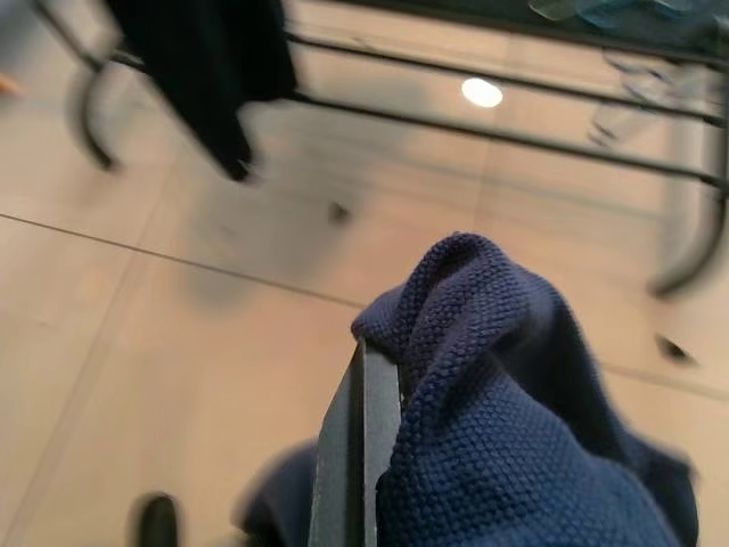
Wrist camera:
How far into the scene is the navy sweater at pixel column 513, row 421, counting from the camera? around 65 millimetres
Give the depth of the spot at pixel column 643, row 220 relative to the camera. around 814 millimetres
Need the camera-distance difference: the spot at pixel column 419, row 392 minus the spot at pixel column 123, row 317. around -717 millimetres
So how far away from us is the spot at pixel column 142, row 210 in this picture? around 862 millimetres
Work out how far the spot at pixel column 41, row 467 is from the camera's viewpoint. around 697 millimetres
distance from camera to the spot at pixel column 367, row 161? around 867 millimetres
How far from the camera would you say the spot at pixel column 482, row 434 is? around 63 millimetres
